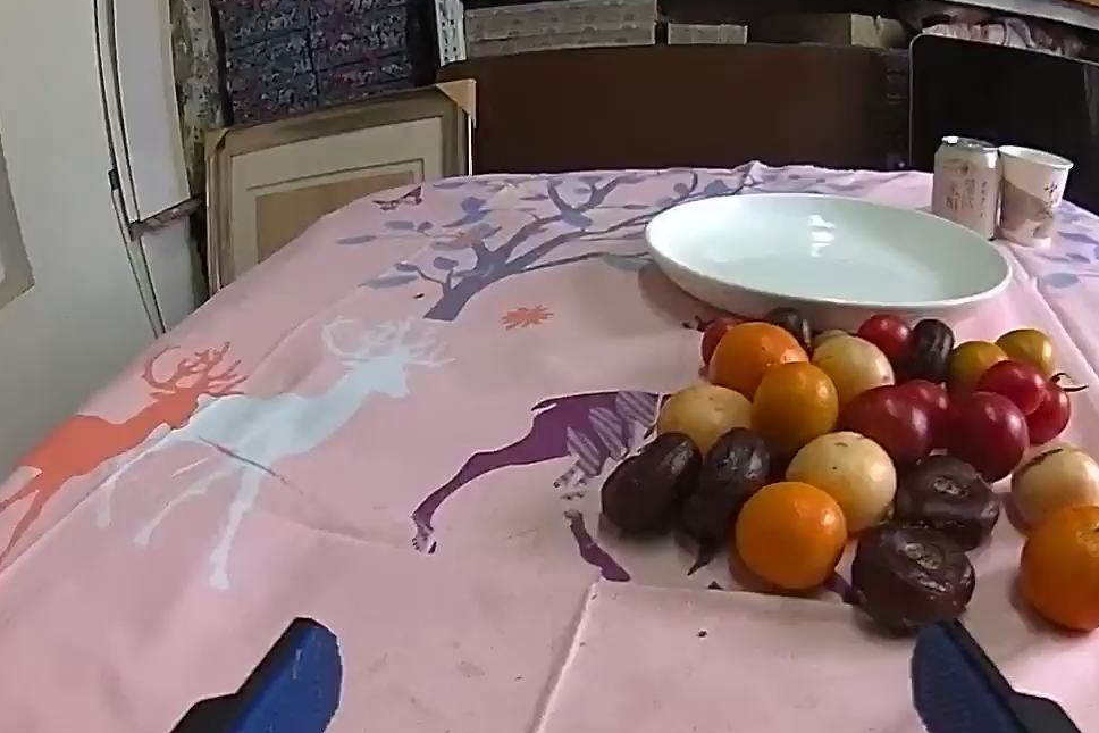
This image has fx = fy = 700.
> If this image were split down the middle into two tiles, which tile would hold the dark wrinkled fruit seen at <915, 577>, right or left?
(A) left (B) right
B
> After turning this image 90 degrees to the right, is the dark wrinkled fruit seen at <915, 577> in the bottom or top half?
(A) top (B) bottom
B
